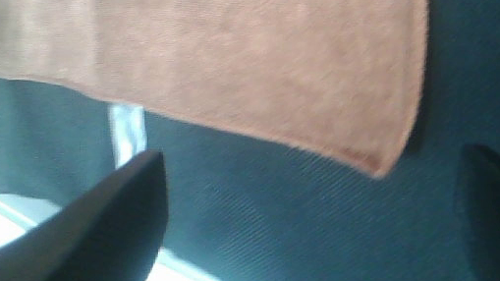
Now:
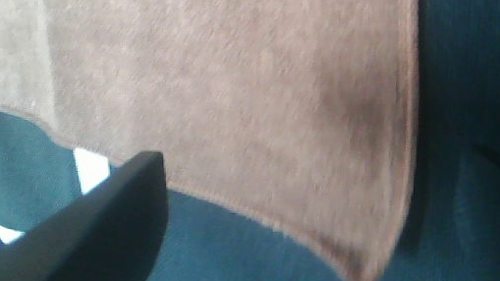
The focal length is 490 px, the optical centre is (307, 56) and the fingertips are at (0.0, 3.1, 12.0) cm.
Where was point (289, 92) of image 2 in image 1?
[320, 36]
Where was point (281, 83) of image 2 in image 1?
[313, 30]
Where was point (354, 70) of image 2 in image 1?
[376, 13]
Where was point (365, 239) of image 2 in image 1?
[381, 144]
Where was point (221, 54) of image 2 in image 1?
[260, 10]
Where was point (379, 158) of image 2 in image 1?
[393, 81]
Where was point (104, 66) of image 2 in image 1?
[148, 27]
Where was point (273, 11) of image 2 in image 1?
out of view
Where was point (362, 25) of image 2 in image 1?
out of view
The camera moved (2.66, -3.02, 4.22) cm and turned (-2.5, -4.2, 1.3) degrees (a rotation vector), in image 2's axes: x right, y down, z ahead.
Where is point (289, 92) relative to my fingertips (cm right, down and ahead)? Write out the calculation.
In image 1: (320, 36)
Lens distortion: small
Corrected for the turn = (320, 36) rotated by (2.5, 4.2, -1.3) degrees = (355, 14)
Parallax in y = 14 - 92 = -78 px
Pixels from centre = 14 - 56 = -42 px
Depth = (focal length * move down - pixels from centre * move ahead) / parallax = (490 * (-3.02) - (-42) * 4.22) / (-78) = (-1479.8 - (-177.24)) / (-78) = -1302.56 / (-78) = 16.7 cm
Right of the camera = (x - centre x) * depth / focal length = (289 - 307) * 16.7 / 490 = -0.6 cm
Down from the camera = (y - centre y) * depth / focal length = (92 - 56) * 16.7 / 490 = 1.2 cm
Offset = (right, down, depth) - fingertips = (-0.6, 1.2, 16.7) - (0.0, 3.1, 12.0) = (-0.6, -1.9, 4.7) cm
Between the fingers? no
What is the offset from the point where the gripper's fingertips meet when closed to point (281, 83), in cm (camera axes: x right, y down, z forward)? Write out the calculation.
In image 1: (313, 30)
Lens distortion: small
Corrected for the turn = (313, 30) rotated by (2.5, 4.2, -1.3) degrees = (348, 8)
Parallax in y = 8 - 83 = -75 px
Pixels from centre = 8 - 56 = -48 px
Depth = (focal length * move down - pixels from centre * move ahead) / parallax = (490 * (-3.02) - (-48) * 4.22) / (-75) = (-1479.8 - (-202.56)) / (-75) = -1277.24 / (-75) = 17.0 cm
Right of the camera = (x - centre x) * depth / focal length = (281 - 307) * 17.0 / 490 = -0.9 cm
Down from the camera = (y - centre y) * depth / focal length = (83 - 56) * 17.0 / 490 = 0.9 cm
Offset = (right, down, depth) - fingertips = (-0.9, 0.9, 17.0) - (0.0, 3.1, 12.0) = (-0.9, -2.2, 5.0) cm
Between the fingers? no
